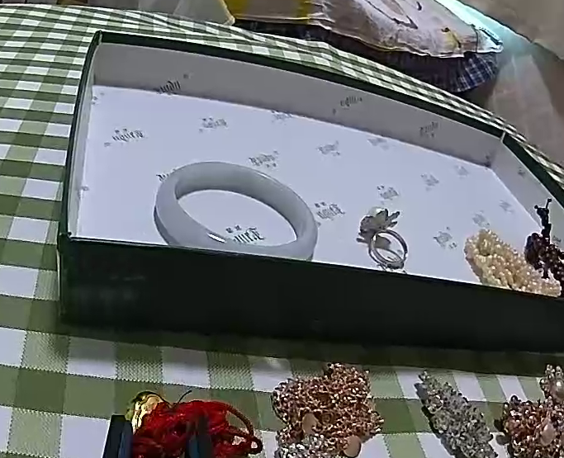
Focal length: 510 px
[request] How much distance separates the camera from the spot at pixel (160, 332)? (in metres) Answer in a sentence.
[reply] Measured from the camera, the spot at pixel (160, 332) is 0.158 m away.
[request] Give me the range from the camera to the spot at pixel (29, 84). (in metres) Answer in a sentence.
[reply] The image puts the spot at pixel (29, 84) at a depth of 0.280 m.
[request] Can you measure the spot at pixel (116, 137) to the spot at pixel (29, 84)? (in metres) Answer in a sentence.
[reply] The 3D distance between the spot at pixel (116, 137) and the spot at pixel (29, 84) comes to 0.088 m.
